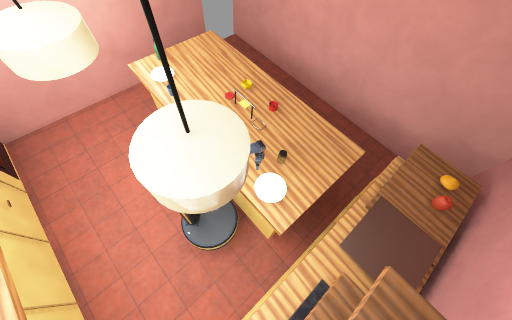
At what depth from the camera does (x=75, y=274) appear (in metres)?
2.191

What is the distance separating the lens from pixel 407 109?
2690 millimetres

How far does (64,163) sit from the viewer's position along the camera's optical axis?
108.87 inches

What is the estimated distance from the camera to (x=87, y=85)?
9.948 ft

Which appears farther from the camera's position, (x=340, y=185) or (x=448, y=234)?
(x=340, y=185)

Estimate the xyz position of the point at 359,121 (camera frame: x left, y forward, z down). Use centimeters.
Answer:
(-155.5, 331.9, -57.8)

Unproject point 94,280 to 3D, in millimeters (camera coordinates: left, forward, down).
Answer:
(1591, 2177, 1187)

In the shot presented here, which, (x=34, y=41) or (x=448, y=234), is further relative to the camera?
(x=448, y=234)

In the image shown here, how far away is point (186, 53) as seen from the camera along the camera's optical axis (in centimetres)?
253.5

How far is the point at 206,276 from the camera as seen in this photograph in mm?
2258

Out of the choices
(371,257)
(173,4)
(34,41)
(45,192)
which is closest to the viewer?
(34,41)

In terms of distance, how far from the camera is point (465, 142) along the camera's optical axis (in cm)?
242.3

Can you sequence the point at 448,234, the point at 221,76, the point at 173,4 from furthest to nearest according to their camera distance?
1. the point at 173,4
2. the point at 221,76
3. the point at 448,234

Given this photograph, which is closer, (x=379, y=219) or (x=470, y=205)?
(x=379, y=219)

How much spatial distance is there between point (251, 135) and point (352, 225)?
1109 millimetres

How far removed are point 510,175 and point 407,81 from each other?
129.4 centimetres

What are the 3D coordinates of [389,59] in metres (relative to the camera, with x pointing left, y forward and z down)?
(-1.526, 2.525, -1.149)

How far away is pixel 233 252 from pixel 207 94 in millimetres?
1689

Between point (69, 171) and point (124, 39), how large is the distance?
6.067ft

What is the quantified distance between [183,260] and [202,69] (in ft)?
6.743

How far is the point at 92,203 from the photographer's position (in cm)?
254.5

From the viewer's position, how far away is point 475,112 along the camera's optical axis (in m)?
2.208

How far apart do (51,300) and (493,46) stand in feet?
13.791
